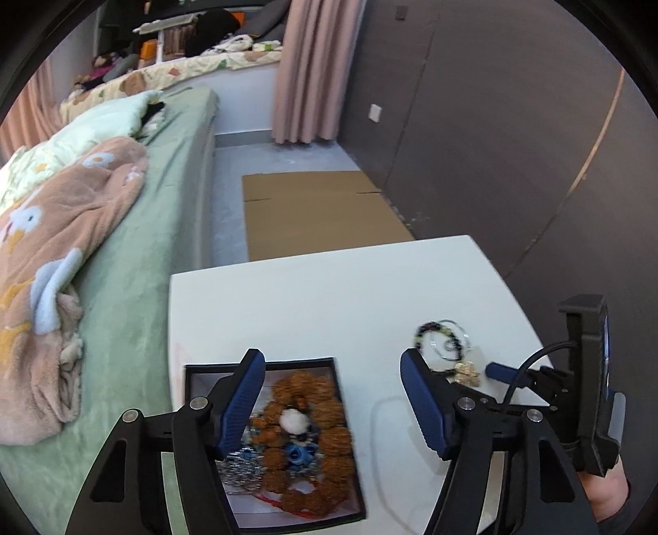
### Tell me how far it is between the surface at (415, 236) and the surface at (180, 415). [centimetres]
108.4 centimetres

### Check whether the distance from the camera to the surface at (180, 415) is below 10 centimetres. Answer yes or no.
yes

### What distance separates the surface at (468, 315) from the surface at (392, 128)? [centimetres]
106.0 centimetres

